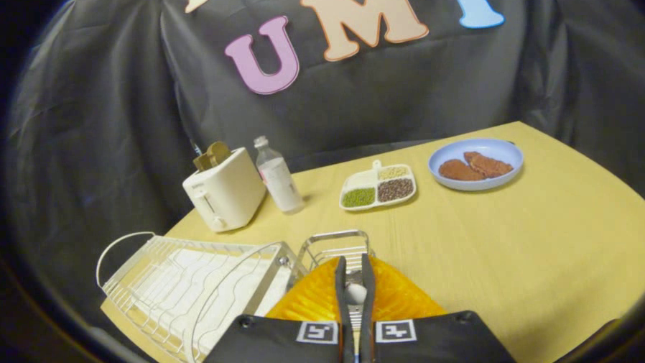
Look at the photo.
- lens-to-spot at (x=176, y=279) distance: 41 centimetres
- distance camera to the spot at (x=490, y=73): 51 centimetres
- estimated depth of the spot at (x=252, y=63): 76 centimetres
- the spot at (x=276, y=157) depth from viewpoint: 49 centimetres
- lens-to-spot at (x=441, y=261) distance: 27 centimetres
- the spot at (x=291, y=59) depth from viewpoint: 71 centimetres
